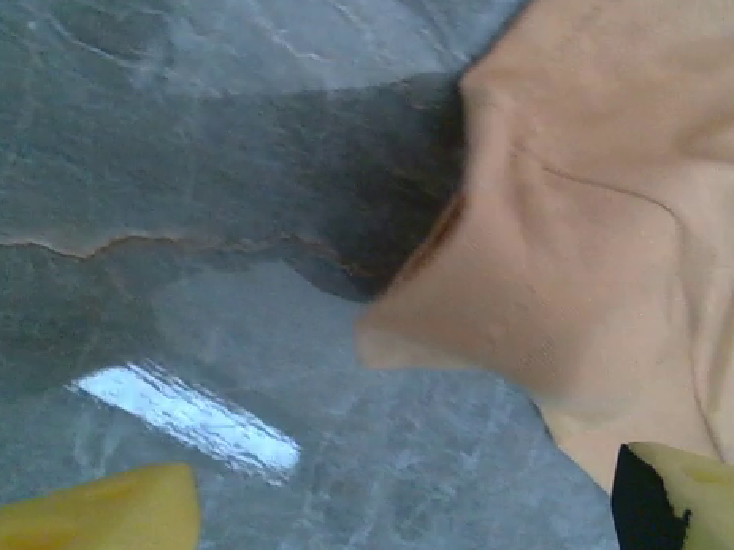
### What's the as-the-crow-flies distance from the table near (133, 102) to the shirt near (690, 183), in centimetres?
About 12.7 cm.

### Give me the range from the camera to the table near (133, 102). Use centimetres.
The depth is 9.5 cm.

### closer one? the spot at pixel (32, 56) / the shirt near (690, 183)
It looks like the spot at pixel (32, 56) is nearer.

### Ranking the spot at pixel (173, 533) and the spot at pixel (717, 376) by distance from the camera, which comes out farther?
The spot at pixel (717, 376) is further away.

